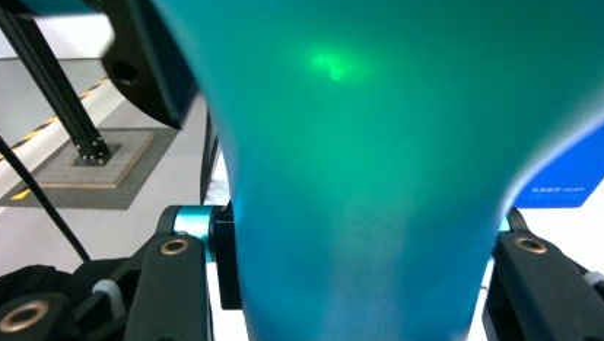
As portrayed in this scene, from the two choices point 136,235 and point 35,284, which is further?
point 136,235

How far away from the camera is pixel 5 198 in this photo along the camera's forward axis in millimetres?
1620

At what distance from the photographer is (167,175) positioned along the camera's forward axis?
1693 mm

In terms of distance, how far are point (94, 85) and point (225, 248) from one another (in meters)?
3.22

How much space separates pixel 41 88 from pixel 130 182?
614 millimetres

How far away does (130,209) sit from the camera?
4.942 ft

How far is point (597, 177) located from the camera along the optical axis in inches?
11.01

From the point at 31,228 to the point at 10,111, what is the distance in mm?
1511

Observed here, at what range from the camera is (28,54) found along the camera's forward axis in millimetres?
1431

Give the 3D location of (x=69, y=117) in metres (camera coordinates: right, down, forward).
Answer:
(-1.223, -0.280, 1.639)

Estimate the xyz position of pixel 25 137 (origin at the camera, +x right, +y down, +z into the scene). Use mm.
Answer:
(-1822, -217, 2052)

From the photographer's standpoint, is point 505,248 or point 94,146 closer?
point 505,248

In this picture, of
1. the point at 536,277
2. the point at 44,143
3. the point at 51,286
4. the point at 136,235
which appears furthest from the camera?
the point at 44,143

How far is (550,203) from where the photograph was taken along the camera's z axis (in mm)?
300

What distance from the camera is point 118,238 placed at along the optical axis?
1.37 m

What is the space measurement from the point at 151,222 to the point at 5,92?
2396 mm

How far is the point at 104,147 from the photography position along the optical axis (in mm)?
1807

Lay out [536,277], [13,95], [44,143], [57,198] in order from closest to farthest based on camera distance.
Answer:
[536,277], [57,198], [44,143], [13,95]

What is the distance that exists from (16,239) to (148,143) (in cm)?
79.1

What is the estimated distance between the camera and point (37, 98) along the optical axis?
2.54 meters

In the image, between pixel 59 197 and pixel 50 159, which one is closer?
pixel 59 197

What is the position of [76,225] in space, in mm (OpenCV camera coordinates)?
(-1038, 252, 1438)

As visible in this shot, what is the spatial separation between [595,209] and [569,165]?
0.08 meters
